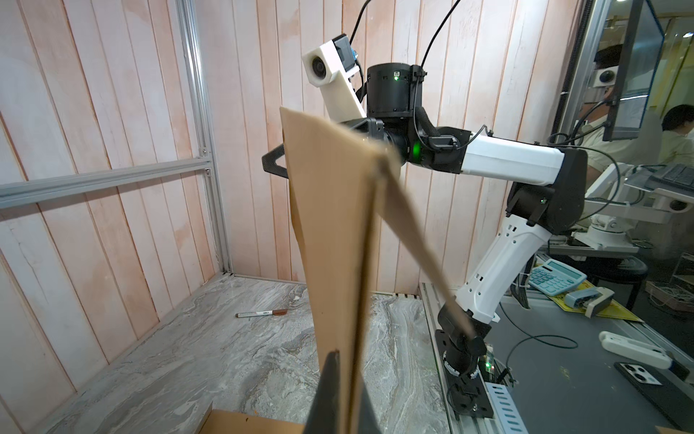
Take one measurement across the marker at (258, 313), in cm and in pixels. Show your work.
Real size ≈ 14.4 cm
Edges: (235, 315), (287, 311)
Size in pixels = √((287 − 235)² + (315 − 311)²) = 52 px
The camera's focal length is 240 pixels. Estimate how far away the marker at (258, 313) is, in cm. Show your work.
Depth = focal length × real size / size in pixels = 240 × 14.4 / 52 = 66.5 cm
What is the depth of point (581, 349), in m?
0.579
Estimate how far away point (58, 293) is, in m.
0.467
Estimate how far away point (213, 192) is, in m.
0.829
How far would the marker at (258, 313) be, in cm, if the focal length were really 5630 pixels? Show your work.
Depth = focal length × real size / size in pixels = 5630 × 14.4 / 52 = 1559.1 cm
